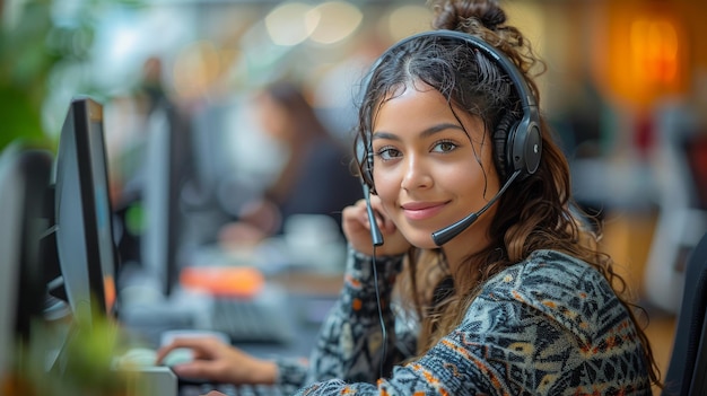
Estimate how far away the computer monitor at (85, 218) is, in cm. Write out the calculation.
Edges: (83, 96), (103, 313)
Actual size ~ 24.4 cm
Apparent size = sqrt((103 - 83)**2 + (313 - 96)**2) = 218 px
Focal length ~ 1480 px
Depth = focal length * actual size / apparent size = 1480 * 24.4 / 218 = 165.7 cm
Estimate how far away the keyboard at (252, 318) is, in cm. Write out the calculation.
Edges: (211, 314), (289, 314)
Actual size ~ 12.8 cm
Apparent size = 289 - 211 = 78 px
Depth = focal length * actual size / apparent size = 1480 * 12.8 / 78 = 242.9 cm
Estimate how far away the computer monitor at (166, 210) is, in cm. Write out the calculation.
Edges: (172, 105), (159, 285)
Actual size ~ 29.8 cm
Apparent size = sqrt((172 - 159)**2 + (285 - 105)**2) = 180 px
Depth = focal length * actual size / apparent size = 1480 * 29.8 / 180 = 245.0 cm
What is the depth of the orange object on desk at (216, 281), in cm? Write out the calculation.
Edges: (179, 281), (264, 281)
Actual size ~ 16.6 cm
Apparent size = 264 - 179 = 85 px
Depth = focal length * actual size / apparent size = 1480 * 16.6 / 85 = 289.0 cm
